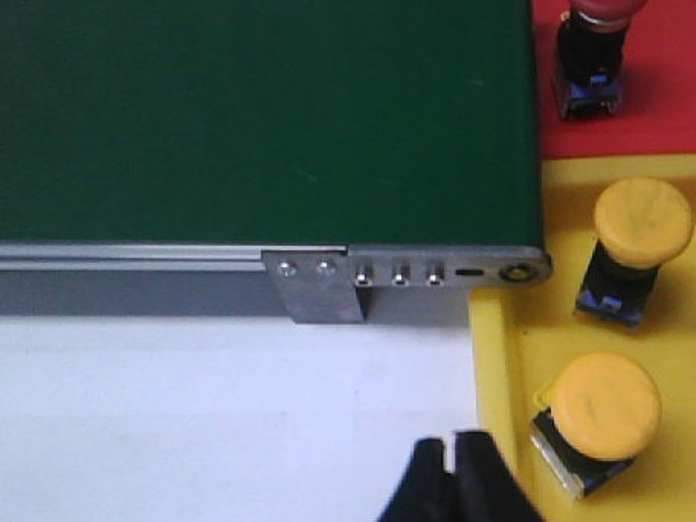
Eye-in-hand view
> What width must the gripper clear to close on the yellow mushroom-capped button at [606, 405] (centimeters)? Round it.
4 cm
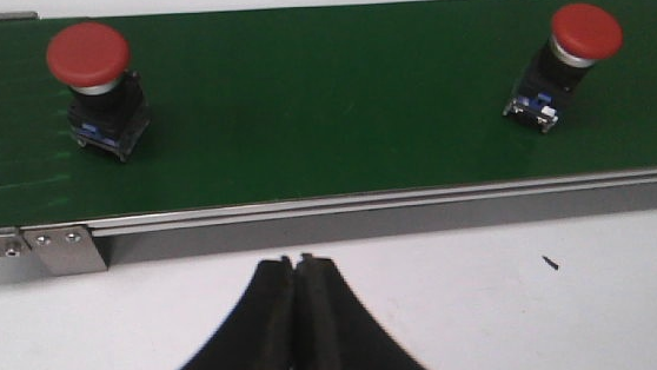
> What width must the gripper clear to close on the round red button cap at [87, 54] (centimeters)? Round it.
4 cm
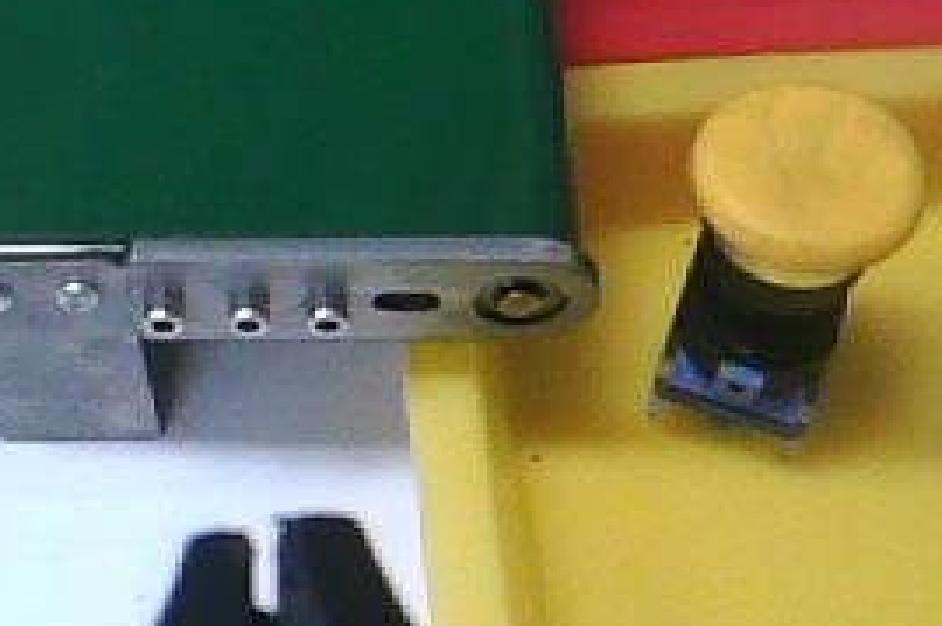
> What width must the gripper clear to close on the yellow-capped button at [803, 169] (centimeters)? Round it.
4 cm
